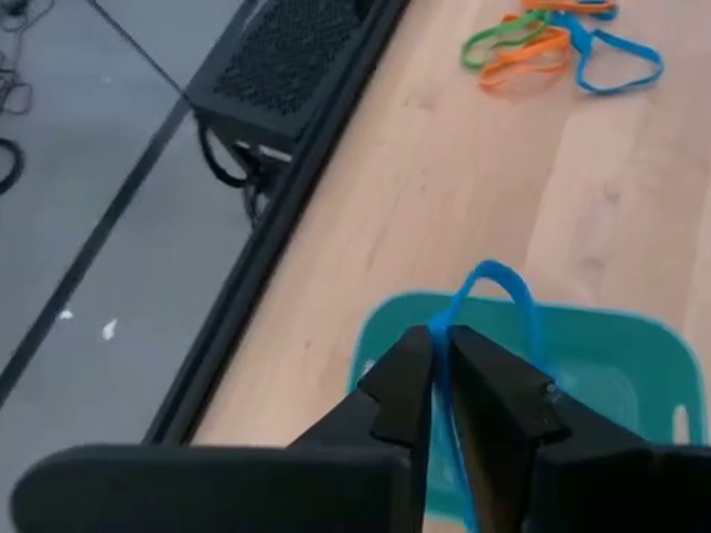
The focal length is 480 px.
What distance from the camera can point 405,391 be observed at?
0.071 meters

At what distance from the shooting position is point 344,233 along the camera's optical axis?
33.8 cm

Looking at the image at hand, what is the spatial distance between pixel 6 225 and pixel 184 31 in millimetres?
959

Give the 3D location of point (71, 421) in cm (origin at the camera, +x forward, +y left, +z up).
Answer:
(133.4, 75.4, -41.4)

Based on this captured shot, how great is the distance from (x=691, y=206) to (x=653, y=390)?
12.8cm

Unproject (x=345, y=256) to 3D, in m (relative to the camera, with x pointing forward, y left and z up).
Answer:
(0.331, 0.006, 0.007)

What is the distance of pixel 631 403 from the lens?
0.240 meters

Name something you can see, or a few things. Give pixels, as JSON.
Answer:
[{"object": "blue rubber band", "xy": [489, 296]}]

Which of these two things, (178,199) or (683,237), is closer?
(683,237)

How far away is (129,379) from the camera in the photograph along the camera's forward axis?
4.394 feet

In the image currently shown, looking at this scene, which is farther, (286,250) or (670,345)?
(286,250)

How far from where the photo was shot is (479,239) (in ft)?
1.014

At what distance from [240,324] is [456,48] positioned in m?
0.273

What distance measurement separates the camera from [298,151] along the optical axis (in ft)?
1.177

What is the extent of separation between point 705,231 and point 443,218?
16.0 cm

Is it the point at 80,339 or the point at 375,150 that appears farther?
the point at 80,339

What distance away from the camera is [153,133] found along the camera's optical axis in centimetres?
172.6

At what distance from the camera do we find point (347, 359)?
11.78 inches
